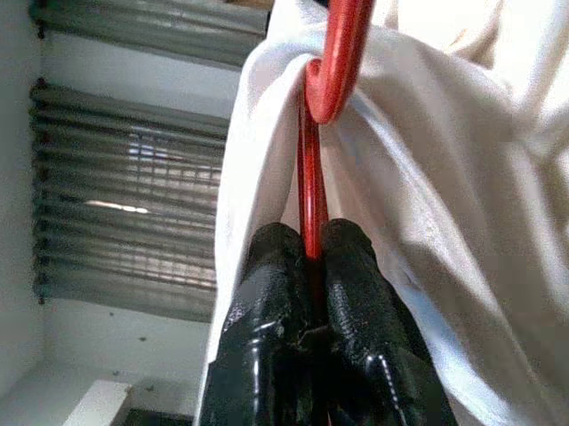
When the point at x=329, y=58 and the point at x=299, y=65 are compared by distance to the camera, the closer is the point at x=329, y=58.
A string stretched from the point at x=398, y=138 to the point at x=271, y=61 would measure 4.2 centimetres.
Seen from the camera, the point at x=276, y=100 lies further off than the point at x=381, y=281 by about 2.8 centimetres.
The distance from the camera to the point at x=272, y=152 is 9.3 centimetres.
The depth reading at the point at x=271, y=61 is 10.3 centimetres.
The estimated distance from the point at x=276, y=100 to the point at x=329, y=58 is 3.6 centimetres.
